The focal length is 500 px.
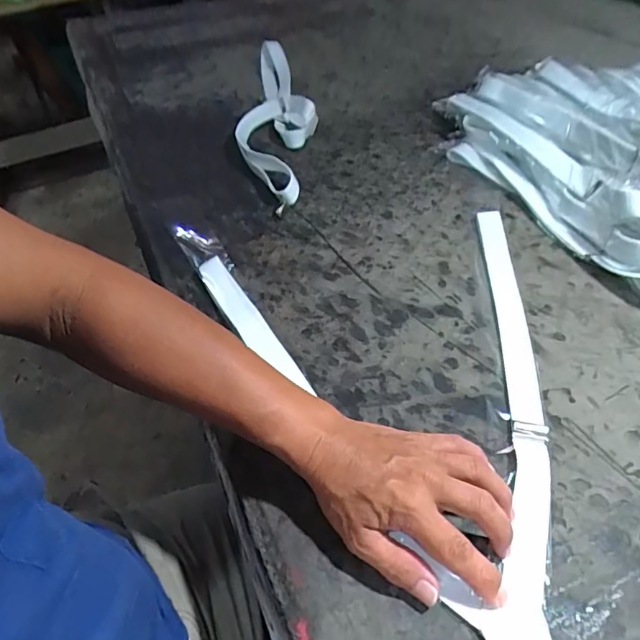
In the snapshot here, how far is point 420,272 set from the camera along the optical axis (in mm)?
556

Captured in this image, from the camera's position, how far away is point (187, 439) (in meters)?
1.379

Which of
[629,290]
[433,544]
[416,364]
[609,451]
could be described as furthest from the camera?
[629,290]

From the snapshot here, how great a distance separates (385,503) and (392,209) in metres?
0.416

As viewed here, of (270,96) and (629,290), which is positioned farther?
(270,96)

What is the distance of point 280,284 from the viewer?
1.825 ft

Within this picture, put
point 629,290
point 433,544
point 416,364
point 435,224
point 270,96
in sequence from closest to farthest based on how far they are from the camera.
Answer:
point 433,544
point 416,364
point 629,290
point 435,224
point 270,96

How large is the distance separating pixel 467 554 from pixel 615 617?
101 millimetres

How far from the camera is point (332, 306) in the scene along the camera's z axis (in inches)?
20.79

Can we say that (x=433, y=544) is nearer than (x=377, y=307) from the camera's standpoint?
Yes

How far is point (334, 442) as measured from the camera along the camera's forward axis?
35.6cm

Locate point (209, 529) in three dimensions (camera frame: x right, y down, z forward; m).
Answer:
(-0.115, 0.218, 0.521)

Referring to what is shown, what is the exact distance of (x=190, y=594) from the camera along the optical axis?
17.48 inches

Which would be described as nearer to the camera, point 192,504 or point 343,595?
point 343,595

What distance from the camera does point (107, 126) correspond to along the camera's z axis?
2.757 ft

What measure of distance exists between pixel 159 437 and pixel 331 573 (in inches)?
44.46

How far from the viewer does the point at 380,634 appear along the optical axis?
0.317m

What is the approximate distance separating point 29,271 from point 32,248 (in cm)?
1.8

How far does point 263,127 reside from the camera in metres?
0.769

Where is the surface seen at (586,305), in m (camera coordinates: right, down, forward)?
(0.274, -0.015, 0.516)

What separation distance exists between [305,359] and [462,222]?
293mm

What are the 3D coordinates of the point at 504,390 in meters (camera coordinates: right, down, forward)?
(0.162, 0.062, 0.440)

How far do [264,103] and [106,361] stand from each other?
23.38 inches
